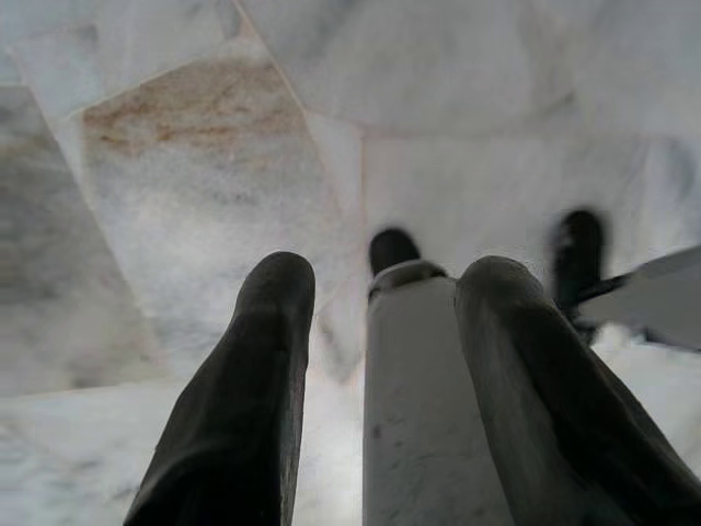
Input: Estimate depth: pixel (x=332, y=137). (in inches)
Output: Its depth is about 23.5 inches.
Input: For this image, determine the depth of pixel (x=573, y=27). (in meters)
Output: Roughly 0.585 meters.
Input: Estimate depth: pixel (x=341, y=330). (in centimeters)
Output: It's about 64.2 centimeters away.
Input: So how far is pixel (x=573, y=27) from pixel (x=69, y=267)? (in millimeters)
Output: roughly 748 millimeters
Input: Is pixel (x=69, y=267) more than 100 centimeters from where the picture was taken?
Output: no
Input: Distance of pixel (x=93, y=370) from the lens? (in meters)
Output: The camera is 0.638 meters from pixel (x=93, y=370).
